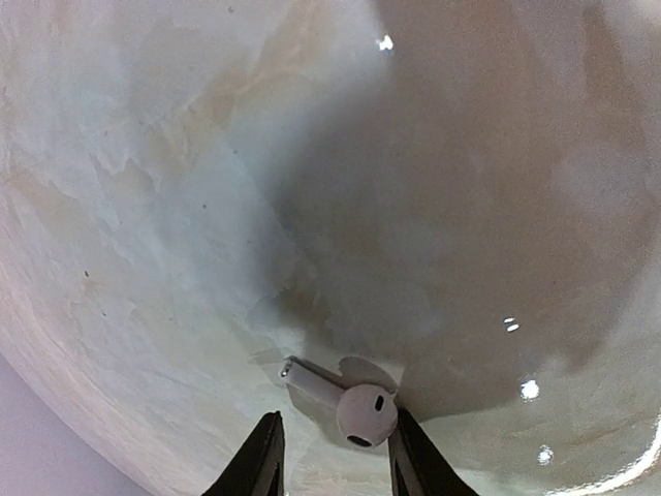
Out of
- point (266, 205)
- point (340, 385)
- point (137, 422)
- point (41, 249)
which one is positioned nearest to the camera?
point (266, 205)

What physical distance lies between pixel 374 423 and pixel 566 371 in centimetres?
5.1

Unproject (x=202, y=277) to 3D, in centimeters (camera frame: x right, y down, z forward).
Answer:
(-3.3, 0.8, 8.7)

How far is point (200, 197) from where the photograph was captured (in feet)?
0.240

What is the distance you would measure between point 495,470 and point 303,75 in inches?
5.24

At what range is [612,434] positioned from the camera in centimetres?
7.5

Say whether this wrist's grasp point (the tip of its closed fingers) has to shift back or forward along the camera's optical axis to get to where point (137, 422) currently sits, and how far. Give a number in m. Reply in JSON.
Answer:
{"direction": "forward", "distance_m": 0.101}

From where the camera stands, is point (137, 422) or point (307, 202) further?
point (137, 422)

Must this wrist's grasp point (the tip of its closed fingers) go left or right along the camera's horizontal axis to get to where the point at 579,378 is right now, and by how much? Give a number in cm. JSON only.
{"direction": "right", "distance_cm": 6.0}

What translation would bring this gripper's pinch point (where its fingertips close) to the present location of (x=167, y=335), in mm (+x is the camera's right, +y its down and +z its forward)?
(-58, -22, 16)

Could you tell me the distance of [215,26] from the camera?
2.04 inches

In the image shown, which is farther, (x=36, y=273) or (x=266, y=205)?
(x=36, y=273)

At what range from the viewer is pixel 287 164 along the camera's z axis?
63mm

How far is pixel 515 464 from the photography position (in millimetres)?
94

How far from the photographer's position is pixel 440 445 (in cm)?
9.8

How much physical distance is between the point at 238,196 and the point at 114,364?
138mm

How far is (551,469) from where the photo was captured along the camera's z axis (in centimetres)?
9.1

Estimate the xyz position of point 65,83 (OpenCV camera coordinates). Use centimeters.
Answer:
(-7.0, -4.3, 6.7)

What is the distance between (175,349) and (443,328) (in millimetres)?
92

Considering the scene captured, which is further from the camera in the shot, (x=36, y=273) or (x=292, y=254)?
(x=36, y=273)

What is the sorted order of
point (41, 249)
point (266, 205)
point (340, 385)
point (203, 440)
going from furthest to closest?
point (203, 440) > point (41, 249) > point (340, 385) > point (266, 205)

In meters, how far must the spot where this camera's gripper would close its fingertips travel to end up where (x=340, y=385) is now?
0.014

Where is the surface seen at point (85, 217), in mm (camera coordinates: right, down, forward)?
(-78, -9, 92)

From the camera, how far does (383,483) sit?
0.125 m

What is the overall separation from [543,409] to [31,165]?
7.03 inches

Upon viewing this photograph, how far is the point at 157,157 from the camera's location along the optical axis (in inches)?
2.79
